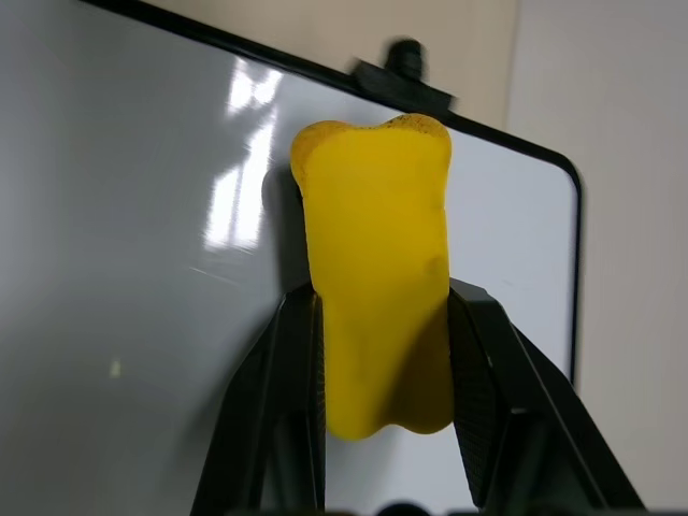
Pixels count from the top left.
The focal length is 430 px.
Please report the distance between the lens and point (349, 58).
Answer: It's about 114 mm away.
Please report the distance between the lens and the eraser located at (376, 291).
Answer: It's about 88 mm away.
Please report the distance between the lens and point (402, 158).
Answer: It's about 90 mm away.
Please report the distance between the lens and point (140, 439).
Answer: It's about 86 mm away.
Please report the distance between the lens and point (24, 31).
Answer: It's about 80 mm away.
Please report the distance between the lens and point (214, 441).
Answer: It's about 61 mm away.
